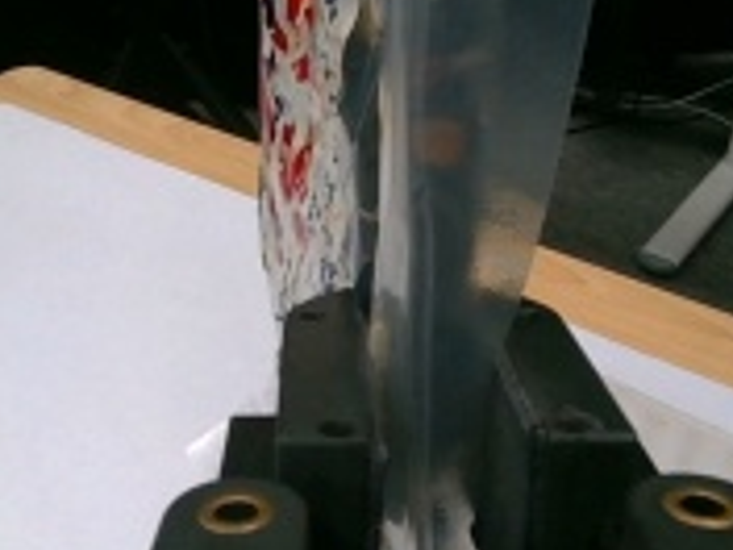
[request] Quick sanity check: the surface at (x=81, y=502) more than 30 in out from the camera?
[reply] No
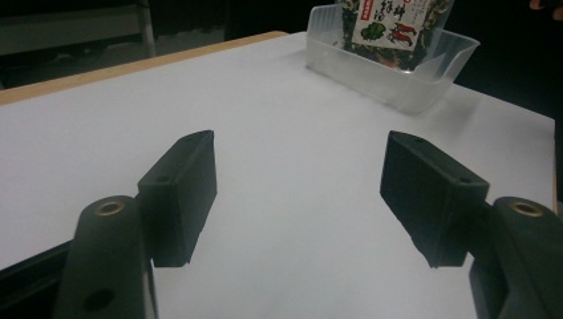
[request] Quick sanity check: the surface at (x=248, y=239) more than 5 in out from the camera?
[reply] Yes
